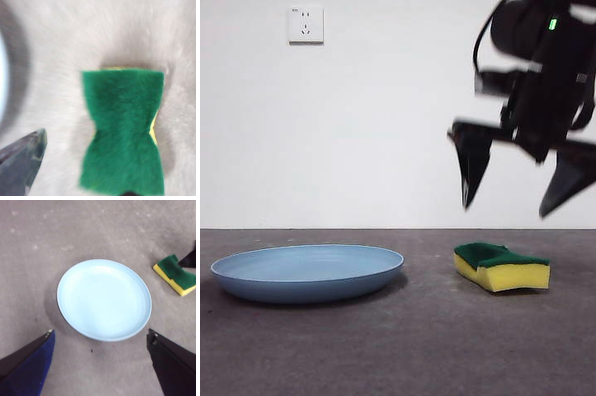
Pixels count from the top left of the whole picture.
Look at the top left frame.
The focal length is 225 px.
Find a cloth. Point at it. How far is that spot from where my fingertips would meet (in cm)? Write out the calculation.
Where the fingertips would meet: pixel (126, 134), depth ≈ 13.4 cm
Cloth: pixel (123, 132), depth ≈ 17.3 cm
Ahead = object depth − fingertip depth = 17.3 − 13.4 = 3.9 cm
Right of the fingertips ≈ -0.2 cm
Down from the fingertips ≈ 0.6 cm
Straight-line distance = √(ahead² + right² + down²) = √(3.9² + (-0.2)² + 0.6²) = 4.0 cm
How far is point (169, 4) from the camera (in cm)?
21.1
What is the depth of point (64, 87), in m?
0.216
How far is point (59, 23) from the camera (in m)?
0.220
